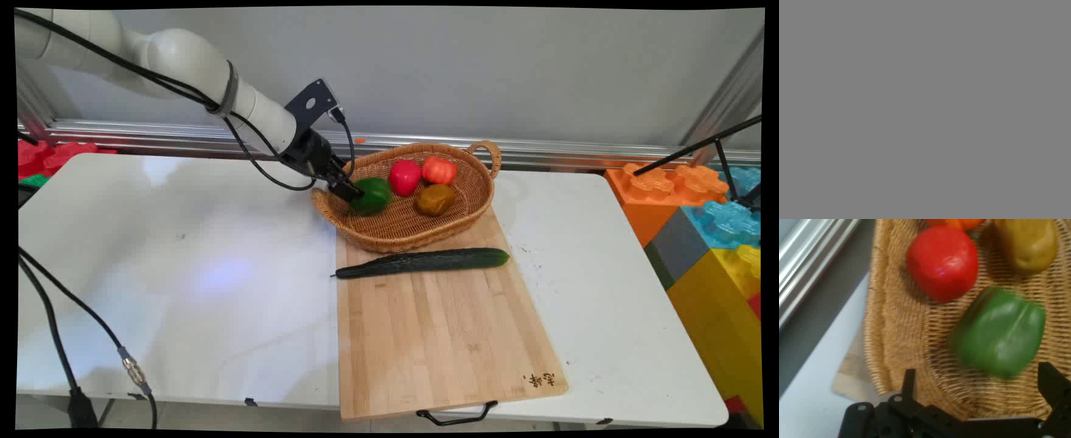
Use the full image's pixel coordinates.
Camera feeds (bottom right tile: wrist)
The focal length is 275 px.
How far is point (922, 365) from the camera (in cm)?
28.8
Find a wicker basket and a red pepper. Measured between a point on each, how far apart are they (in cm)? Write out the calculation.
Wicker basket: at (893, 324), depth ≈ 28.7 cm
Red pepper: at (943, 261), depth ≈ 26.3 cm
Offset across the image ≈ 7.8 cm
Depth offset = 28.7 - 26.3 = 2.4 cm
Straight-line distance = √(offset across the image² + depth offset²) = √(7.8² + 2.4²) = 8.2 cm
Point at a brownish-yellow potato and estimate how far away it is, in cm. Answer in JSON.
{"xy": [1028, 244], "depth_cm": 27.8}
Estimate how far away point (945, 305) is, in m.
0.312
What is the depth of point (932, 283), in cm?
27.4
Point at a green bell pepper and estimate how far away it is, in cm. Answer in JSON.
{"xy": [999, 331], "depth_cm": 23.3}
